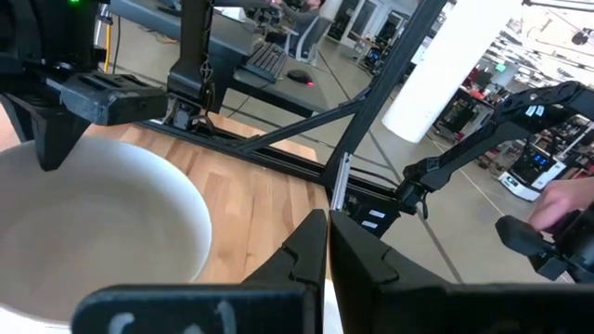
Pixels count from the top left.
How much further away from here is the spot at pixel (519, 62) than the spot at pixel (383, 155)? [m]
1.29

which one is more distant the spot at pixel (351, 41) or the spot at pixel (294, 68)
spot at pixel (351, 41)

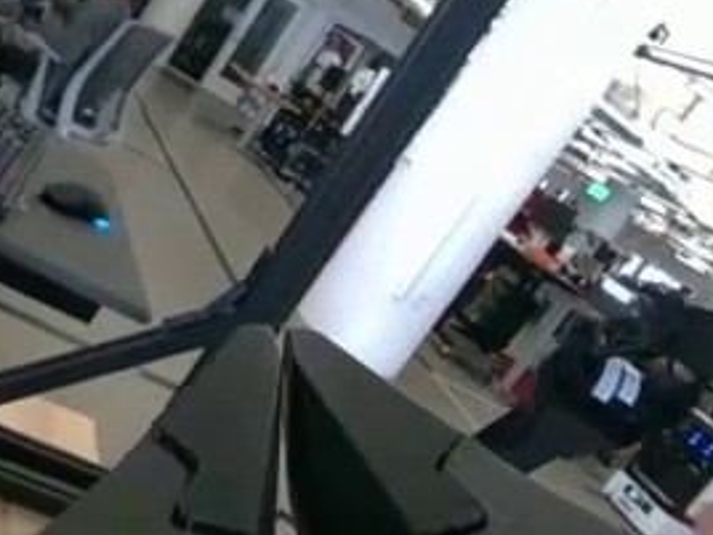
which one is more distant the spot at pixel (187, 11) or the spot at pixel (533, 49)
spot at pixel (187, 11)

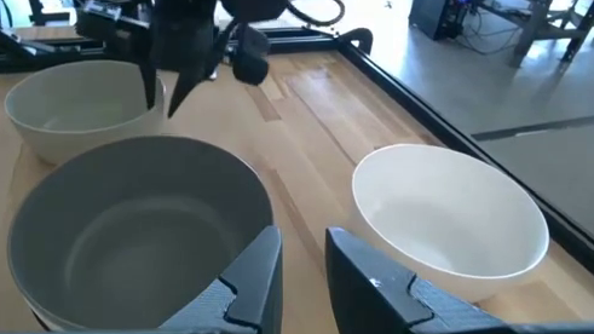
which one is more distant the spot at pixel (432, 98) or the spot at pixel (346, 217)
spot at pixel (432, 98)

